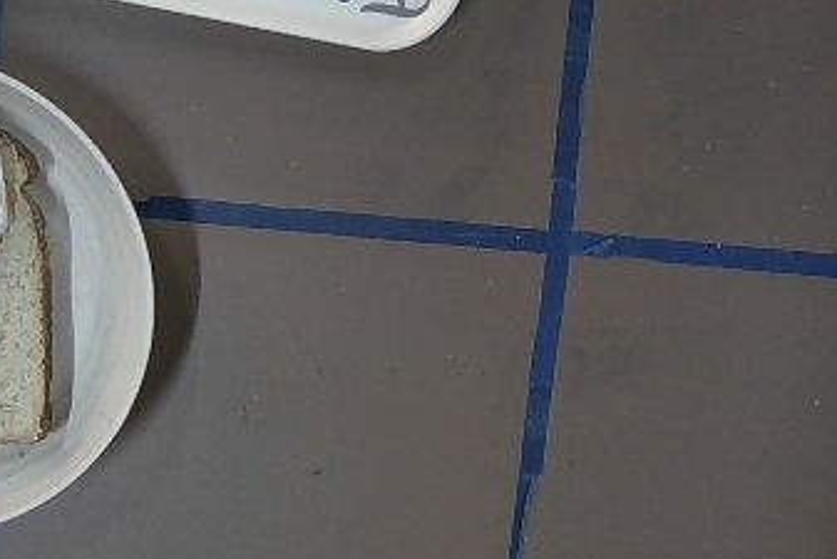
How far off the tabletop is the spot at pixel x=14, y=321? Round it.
2 centimeters.
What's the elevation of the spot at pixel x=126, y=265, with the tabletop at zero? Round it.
2 centimeters.
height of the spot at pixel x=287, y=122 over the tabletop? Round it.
0 centimeters.
